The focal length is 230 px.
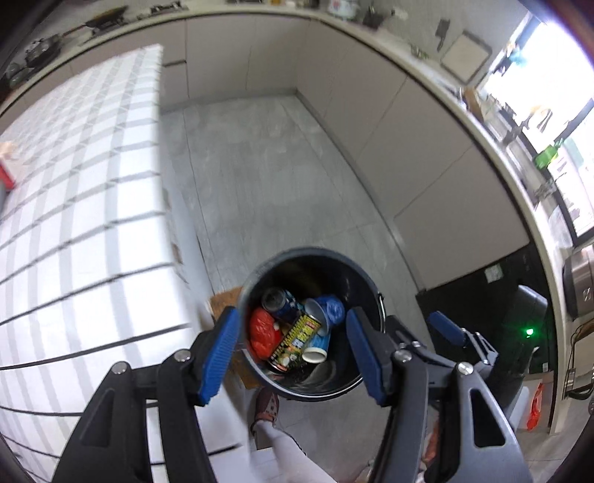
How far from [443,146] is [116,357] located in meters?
1.106

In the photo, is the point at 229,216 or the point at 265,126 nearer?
the point at 229,216

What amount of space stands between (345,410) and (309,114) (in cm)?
193.6

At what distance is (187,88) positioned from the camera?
1173 mm

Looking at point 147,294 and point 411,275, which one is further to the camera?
point 411,275

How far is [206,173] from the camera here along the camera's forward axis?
1153mm

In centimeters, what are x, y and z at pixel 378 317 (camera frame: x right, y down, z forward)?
(14.5, 10.6, 34.1)

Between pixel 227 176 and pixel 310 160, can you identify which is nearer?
pixel 227 176

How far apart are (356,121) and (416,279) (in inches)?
38.89

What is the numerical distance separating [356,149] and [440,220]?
26.36 inches

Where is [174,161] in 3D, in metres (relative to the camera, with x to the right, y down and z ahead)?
(-0.682, -0.541, 1.143)

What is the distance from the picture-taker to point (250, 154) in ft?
4.134

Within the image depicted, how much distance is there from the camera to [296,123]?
1.446 meters

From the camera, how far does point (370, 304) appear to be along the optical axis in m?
0.363

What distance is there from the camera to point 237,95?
1.418 meters

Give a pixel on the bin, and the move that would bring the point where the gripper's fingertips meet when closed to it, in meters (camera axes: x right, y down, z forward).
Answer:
[259,275], offset (-0.045, -0.001, 0.205)

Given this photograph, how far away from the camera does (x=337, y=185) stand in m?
1.294

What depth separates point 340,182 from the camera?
1.313 metres
